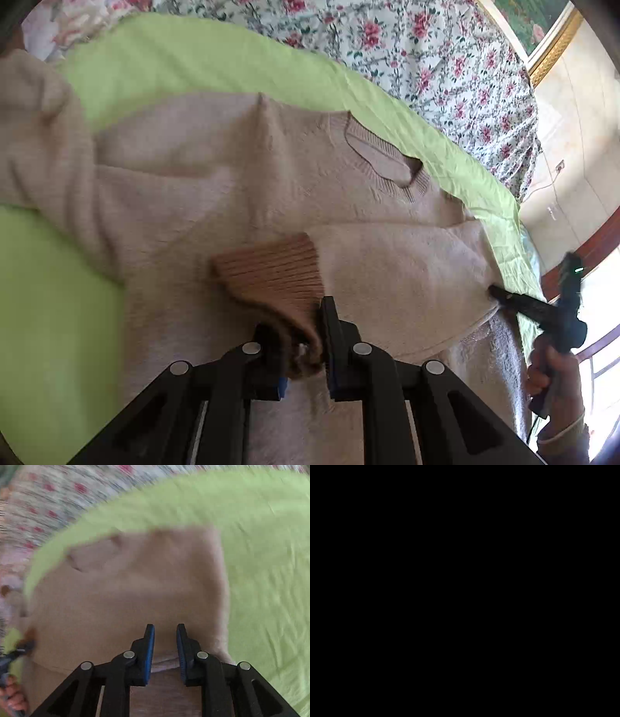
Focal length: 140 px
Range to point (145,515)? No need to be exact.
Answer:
Around 26 cm.
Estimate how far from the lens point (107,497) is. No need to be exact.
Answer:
Around 33 cm.
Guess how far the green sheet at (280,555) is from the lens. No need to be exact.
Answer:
Around 12 cm.
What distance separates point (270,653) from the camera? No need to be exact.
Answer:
Around 8 cm.
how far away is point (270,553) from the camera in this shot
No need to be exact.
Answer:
Around 13 cm.
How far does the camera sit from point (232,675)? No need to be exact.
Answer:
Around 6 cm.
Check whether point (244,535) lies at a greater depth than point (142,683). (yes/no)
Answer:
Yes.
